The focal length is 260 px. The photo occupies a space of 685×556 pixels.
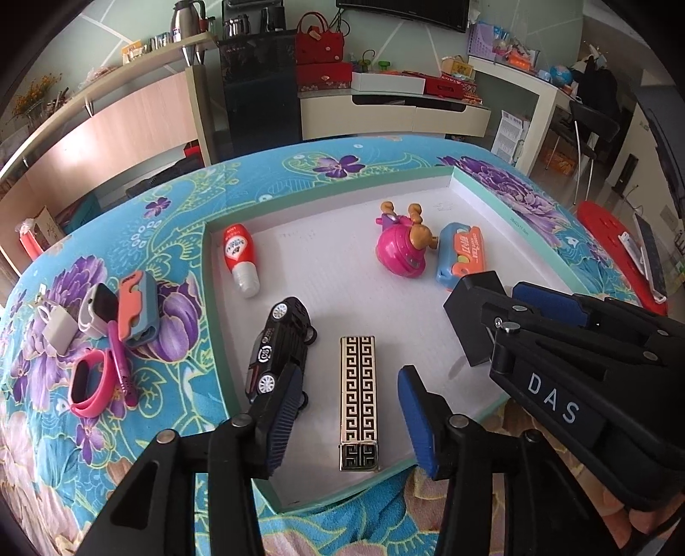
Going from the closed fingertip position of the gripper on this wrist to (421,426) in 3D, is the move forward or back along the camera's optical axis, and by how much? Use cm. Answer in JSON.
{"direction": "back", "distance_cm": 5.2}

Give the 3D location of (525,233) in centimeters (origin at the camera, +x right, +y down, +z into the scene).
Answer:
(18.4, -7.1, 22.1)

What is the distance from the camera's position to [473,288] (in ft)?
0.480

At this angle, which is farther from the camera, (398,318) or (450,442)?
(398,318)

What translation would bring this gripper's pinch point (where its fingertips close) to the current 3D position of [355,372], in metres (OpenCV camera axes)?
(0.005, 0.005, 0.014)

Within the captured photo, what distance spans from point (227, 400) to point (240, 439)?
0.064 metres

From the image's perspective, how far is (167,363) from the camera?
161 millimetres

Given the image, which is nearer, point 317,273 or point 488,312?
point 488,312

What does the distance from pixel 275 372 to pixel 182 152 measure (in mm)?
1585

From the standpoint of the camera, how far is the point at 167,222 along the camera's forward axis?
0.244 meters

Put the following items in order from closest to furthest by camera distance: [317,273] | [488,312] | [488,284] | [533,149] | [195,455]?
[195,455], [488,312], [488,284], [317,273], [533,149]

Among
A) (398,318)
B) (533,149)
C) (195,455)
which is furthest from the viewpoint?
(533,149)

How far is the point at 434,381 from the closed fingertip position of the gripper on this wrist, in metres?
0.064

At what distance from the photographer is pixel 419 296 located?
0.641 feet

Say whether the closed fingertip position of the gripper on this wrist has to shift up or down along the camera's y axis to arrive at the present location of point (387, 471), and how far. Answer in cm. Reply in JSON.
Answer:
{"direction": "down", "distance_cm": 4.9}

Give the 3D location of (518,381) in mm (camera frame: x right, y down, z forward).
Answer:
(50, 24, 63)

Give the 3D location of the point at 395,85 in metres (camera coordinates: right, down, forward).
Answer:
(0.259, -1.159, 1.039)

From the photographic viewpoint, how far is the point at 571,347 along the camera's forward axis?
59 mm

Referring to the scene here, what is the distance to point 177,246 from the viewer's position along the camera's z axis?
0.227 meters

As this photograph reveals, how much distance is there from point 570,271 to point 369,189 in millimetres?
221

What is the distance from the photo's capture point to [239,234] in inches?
8.09

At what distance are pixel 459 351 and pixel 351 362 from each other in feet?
0.255

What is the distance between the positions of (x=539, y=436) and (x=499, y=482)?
9.3 centimetres

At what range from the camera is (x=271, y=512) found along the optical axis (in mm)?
109

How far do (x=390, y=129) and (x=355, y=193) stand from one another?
129.5 centimetres

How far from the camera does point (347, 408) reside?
0.134m
